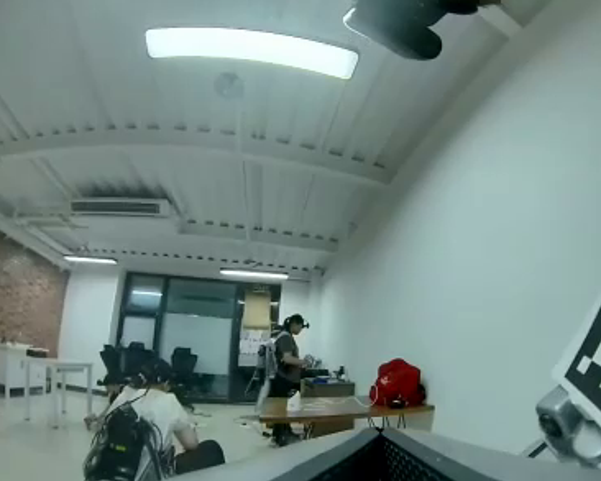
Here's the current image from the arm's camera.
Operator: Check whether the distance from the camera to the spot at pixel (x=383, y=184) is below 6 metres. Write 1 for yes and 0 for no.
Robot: 1
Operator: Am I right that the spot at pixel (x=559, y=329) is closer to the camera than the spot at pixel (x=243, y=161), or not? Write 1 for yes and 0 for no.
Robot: 1
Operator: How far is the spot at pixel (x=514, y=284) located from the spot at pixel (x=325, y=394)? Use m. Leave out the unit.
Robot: 2.22
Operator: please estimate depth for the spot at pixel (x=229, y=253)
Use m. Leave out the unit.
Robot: 4.58
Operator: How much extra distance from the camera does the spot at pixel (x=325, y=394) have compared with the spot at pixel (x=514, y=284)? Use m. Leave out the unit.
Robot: 1.51
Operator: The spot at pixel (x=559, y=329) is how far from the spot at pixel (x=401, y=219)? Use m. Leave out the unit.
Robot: 1.58
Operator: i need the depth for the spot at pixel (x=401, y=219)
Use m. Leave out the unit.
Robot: 2.04
